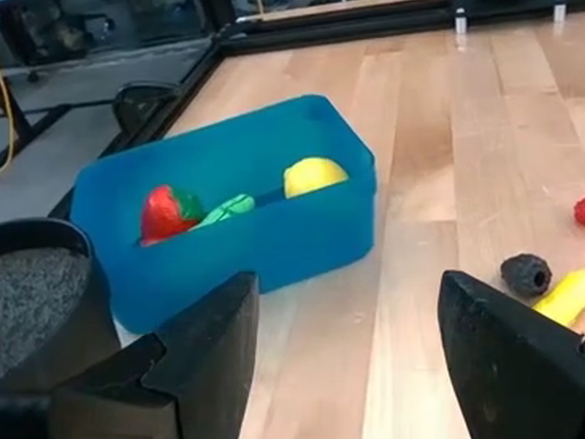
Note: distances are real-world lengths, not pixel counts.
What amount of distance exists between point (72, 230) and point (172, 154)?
0.14 metres

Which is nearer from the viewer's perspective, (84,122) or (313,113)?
(313,113)

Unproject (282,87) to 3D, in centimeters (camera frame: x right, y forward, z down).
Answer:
(-1.0, 56.9, -14.7)

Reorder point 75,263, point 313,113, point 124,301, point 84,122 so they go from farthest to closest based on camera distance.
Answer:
point 84,122 > point 313,113 > point 124,301 > point 75,263

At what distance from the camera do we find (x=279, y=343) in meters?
0.29

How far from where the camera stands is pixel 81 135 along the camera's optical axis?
2.73 m

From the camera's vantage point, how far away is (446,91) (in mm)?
479

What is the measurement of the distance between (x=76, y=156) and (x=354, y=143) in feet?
8.17

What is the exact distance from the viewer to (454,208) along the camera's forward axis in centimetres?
34.7

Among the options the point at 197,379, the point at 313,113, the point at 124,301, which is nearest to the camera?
the point at 197,379

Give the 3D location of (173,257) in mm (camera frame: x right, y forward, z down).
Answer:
(-65, 283, 21)

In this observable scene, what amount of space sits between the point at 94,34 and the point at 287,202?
148.15 inches

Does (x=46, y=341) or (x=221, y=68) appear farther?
(x=221, y=68)

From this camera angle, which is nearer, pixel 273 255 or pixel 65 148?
pixel 273 255

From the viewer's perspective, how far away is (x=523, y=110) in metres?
0.42

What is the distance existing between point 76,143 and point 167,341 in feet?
9.31

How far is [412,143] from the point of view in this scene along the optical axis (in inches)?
16.59

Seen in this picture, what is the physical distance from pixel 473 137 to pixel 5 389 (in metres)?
0.36

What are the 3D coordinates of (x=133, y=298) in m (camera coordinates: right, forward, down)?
(-0.090, 0.295, 0.045)

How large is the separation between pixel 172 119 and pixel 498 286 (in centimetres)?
39.1

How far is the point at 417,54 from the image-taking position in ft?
1.84

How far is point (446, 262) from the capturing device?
1.012ft

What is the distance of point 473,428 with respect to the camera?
89 mm
